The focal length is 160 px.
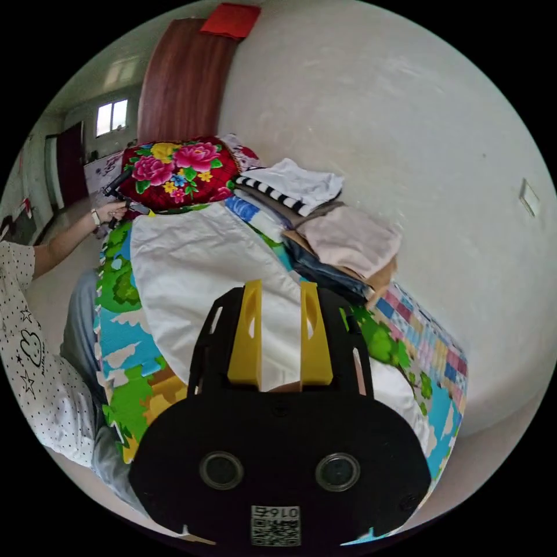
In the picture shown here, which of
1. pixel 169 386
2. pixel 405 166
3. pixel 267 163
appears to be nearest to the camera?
pixel 169 386

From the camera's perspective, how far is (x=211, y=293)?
41.2 cm

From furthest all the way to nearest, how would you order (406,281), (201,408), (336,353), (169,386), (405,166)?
(406,281) > (405,166) > (169,386) > (336,353) > (201,408)

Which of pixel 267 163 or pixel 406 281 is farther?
pixel 267 163

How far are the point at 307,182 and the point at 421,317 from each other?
861 mm

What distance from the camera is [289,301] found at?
467 millimetres

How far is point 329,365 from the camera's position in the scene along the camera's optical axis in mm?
64

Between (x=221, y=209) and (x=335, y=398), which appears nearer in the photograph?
(x=335, y=398)

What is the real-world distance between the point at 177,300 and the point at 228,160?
0.937 metres

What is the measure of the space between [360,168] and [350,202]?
191 mm

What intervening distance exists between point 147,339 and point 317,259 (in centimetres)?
54.6

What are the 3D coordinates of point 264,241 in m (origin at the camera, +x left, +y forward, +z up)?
(0.073, 0.675, 0.175)

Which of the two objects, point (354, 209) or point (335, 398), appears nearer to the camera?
point (335, 398)

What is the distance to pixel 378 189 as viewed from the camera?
25.21 inches

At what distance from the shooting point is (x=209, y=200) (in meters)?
0.836

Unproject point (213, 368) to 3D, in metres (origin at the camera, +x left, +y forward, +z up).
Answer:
(0.029, 0.062, -0.037)

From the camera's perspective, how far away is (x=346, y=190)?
75.7 centimetres

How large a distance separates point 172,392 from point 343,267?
1.852 feet

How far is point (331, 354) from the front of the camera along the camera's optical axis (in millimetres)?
68

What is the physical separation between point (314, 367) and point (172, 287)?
45.5 cm

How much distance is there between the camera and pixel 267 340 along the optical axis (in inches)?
13.97

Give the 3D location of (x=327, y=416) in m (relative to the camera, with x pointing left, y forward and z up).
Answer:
(-0.015, 0.042, -0.044)

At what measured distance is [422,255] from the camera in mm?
611
